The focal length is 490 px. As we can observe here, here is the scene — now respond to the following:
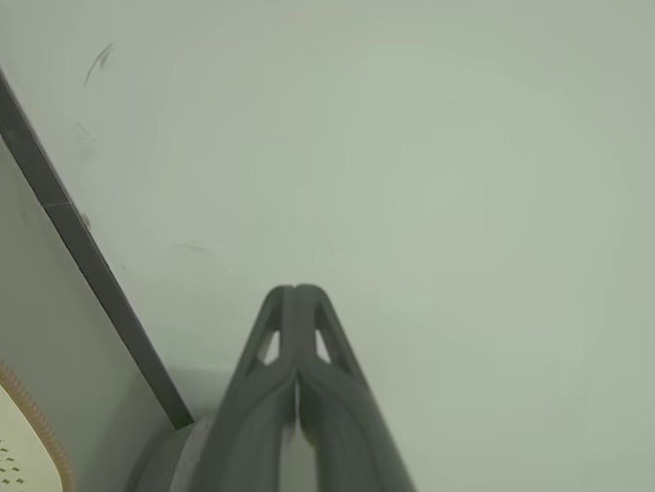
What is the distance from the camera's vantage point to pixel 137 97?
54.9 centimetres

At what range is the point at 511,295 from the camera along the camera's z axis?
601 millimetres

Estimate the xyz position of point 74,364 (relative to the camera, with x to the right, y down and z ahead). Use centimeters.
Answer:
(-35.9, 17.1, 68.5)

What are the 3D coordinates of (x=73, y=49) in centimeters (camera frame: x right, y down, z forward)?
(-27.9, -21.7, 51.8)

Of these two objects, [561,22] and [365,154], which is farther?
[365,154]

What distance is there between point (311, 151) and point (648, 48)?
1.094 feet

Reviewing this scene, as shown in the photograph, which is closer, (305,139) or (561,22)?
(561,22)

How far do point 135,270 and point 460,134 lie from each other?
19.42 inches

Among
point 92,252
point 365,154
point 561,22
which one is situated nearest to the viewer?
point 561,22

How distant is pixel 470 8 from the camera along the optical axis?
0.438m

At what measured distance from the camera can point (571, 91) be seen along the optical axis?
1.515ft

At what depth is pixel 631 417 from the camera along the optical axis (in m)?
0.652

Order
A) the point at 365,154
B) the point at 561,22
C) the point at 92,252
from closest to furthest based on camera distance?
the point at 561,22
the point at 365,154
the point at 92,252

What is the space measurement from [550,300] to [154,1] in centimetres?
54.9

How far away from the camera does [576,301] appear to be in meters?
0.588

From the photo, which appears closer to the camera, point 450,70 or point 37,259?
point 450,70

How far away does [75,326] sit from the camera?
69.4cm

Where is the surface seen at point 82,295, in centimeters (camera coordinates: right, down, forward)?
(-36.2, 7.5, 71.3)

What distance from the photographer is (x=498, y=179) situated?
1.724 feet

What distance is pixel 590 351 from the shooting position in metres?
0.617

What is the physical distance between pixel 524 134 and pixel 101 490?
2.428 feet

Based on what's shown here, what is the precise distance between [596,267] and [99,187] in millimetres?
618

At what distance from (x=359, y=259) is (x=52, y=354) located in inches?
16.96
